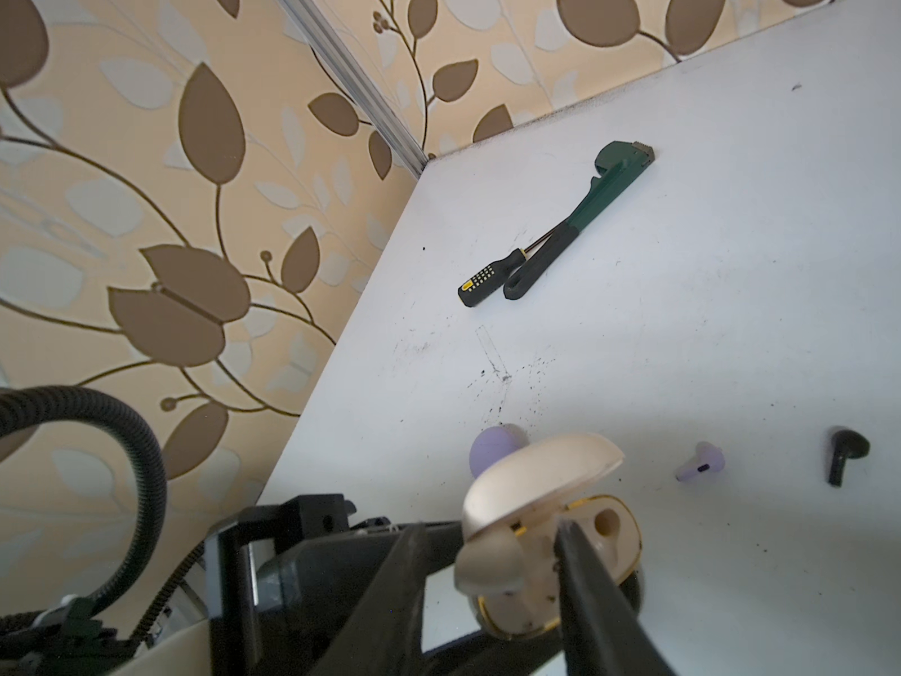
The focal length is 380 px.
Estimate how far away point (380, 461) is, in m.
0.43
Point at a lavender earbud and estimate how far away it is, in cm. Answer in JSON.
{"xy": [700, 462], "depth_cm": 25.6}
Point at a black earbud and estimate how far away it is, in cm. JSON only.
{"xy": [847, 451], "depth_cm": 22.1}
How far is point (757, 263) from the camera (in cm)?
31.4
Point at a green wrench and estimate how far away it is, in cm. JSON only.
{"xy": [580, 216], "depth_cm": 43.3}
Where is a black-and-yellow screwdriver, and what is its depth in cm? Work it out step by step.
Position in the image: (493, 283)
Opposite edges: (461, 300), (551, 233)
Apparent size = √((551 - 461)² + (300 - 233)²) = 112 px
Actual size ≈ 13.2 cm
Distance = focal length · actual size / apparent size = 380 · 13.2 / 112 = 44.8 cm
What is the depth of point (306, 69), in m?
0.65
